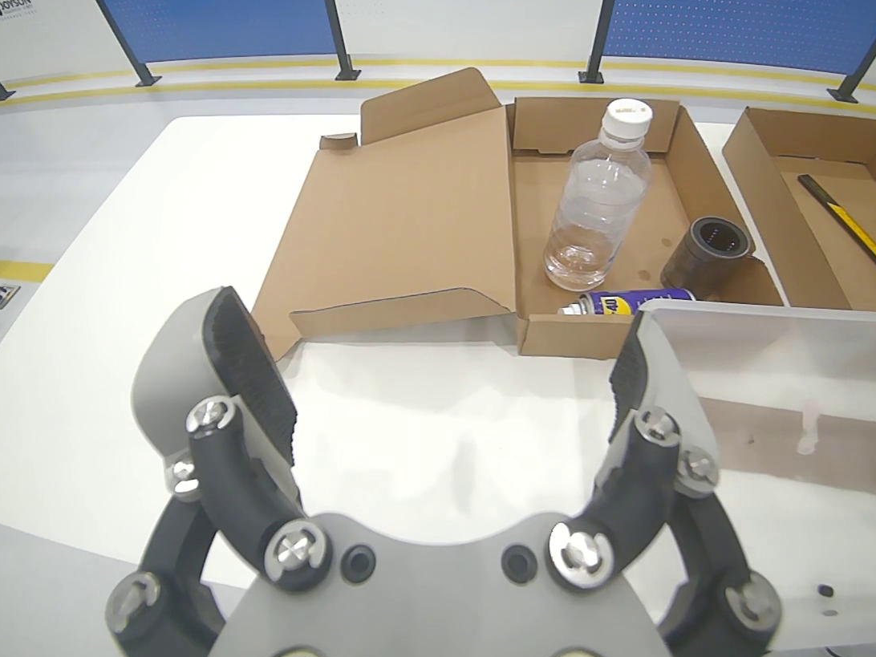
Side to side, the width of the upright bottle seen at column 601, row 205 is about 2.4 inches.
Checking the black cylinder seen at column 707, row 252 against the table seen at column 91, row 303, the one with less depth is the black cylinder.
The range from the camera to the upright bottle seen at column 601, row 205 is 11.6 inches.
